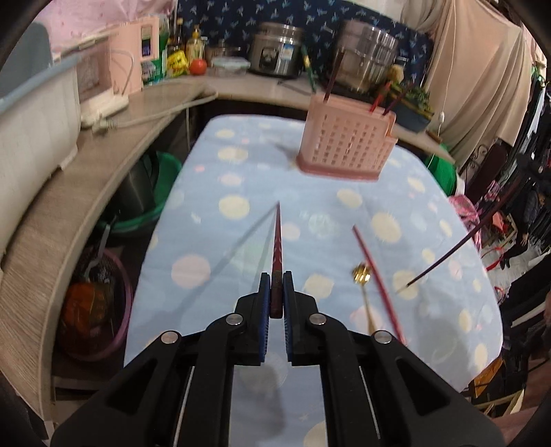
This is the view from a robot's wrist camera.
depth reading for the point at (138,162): 450 millimeters.
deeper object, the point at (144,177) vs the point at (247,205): The point at (144,177).
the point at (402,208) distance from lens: 376 millimeters.
